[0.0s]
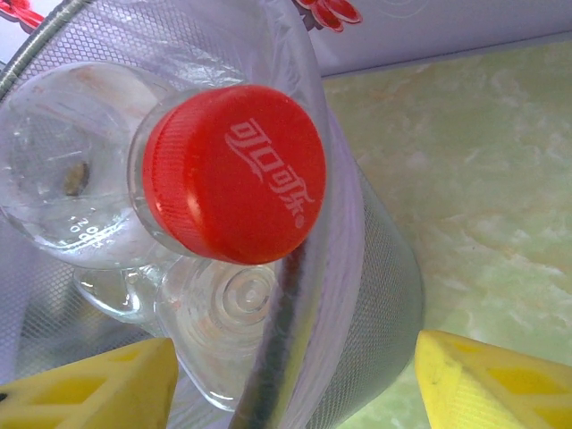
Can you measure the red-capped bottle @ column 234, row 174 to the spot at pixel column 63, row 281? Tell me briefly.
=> About 24.0 cm.
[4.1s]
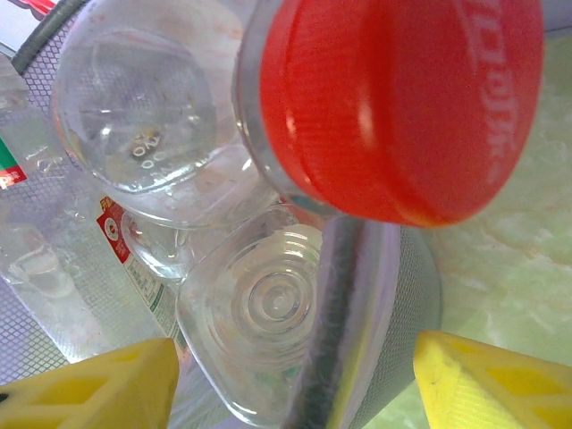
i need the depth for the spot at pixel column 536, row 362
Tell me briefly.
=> Roughly 7.0 cm from the viewpoint.
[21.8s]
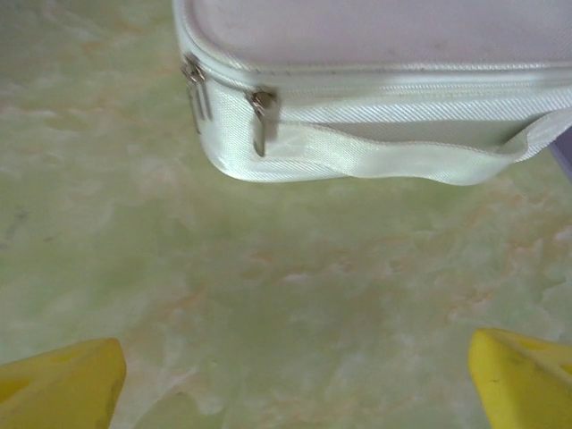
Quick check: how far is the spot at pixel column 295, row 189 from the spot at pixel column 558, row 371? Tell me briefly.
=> Around 17.0 cm.
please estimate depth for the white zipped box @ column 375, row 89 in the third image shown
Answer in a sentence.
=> It's about 15.2 cm away.
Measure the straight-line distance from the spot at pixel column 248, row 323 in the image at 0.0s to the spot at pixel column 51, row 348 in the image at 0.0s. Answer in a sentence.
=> It's about 16.7 cm.
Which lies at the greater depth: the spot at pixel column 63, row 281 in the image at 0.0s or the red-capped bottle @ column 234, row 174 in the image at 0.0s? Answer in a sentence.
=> The spot at pixel column 63, row 281 in the image at 0.0s is more distant.
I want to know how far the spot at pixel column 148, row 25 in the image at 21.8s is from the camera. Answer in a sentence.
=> It's about 27.8 cm away.
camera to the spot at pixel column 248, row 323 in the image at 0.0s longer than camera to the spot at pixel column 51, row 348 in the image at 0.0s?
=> No.
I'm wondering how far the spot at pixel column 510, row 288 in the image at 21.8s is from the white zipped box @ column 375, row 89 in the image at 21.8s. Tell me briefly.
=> 14.7 cm or so.
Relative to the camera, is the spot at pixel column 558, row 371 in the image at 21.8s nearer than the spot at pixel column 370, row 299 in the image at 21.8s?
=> Yes.
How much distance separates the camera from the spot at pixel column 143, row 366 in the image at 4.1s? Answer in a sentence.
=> It's about 7.5 cm away.
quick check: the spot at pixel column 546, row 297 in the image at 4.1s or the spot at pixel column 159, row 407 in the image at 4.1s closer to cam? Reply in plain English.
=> The spot at pixel column 159, row 407 in the image at 4.1s, it seems.
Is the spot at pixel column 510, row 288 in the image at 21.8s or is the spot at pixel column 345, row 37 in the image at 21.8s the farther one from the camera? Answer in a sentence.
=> The spot at pixel column 510, row 288 in the image at 21.8s, it's more distant.
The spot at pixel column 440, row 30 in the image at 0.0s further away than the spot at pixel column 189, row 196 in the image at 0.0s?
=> Yes.
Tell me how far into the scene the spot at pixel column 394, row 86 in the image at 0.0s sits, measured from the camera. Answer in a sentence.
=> It's about 39.4 cm away.
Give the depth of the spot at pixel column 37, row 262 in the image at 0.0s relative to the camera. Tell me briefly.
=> Roughly 23.5 cm from the viewpoint.
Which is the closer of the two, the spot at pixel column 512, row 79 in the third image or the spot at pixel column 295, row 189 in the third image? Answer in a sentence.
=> Pretty sure it's the spot at pixel column 512, row 79 in the third image.
